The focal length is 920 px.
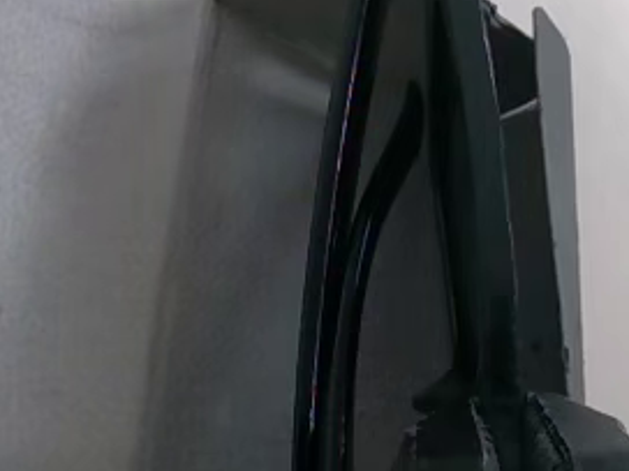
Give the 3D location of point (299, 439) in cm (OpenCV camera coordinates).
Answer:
(-0.2, 2.7, 11.7)

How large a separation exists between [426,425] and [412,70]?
5.1cm

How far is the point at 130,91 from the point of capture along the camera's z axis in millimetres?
142

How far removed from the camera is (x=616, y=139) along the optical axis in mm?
188

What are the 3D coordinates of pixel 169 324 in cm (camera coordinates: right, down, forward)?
(-2.0, 1.3, 12.8)

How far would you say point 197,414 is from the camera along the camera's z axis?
12.4 centimetres

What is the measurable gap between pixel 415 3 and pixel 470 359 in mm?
49

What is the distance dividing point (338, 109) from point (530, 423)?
5.6cm

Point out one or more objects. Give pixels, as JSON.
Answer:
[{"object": "black glasses", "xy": [373, 125]}]

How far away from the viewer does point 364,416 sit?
4.62 inches

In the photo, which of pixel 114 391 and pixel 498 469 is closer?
pixel 498 469

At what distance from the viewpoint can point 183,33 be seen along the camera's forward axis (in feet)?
0.49

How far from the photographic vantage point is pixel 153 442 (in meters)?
0.12

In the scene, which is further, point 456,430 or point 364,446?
point 364,446

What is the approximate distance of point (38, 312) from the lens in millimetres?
121

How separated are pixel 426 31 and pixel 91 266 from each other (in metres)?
0.05

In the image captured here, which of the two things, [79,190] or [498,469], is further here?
[79,190]

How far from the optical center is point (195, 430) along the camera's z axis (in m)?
0.12
